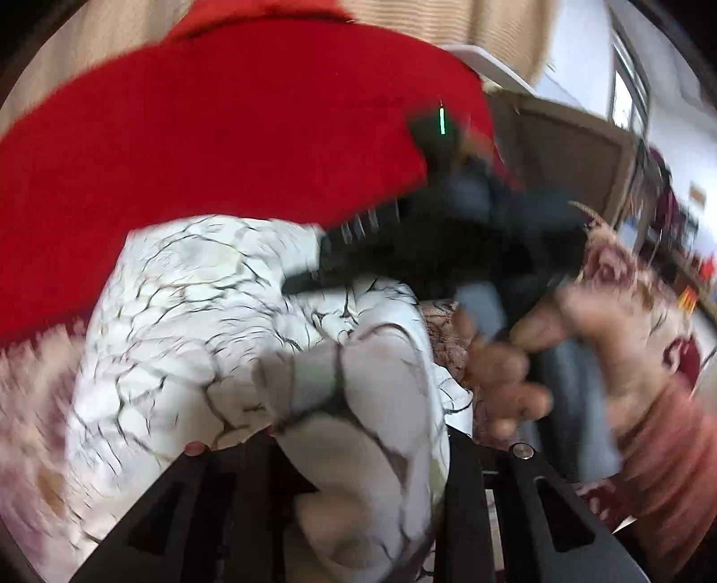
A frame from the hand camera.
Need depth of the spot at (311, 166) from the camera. 38.8cm
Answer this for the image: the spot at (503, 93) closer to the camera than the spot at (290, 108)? no
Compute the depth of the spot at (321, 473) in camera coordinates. 6.3cm
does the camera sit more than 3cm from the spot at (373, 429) yes
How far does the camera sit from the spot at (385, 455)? 6.2cm
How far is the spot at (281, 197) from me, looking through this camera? 37.4cm
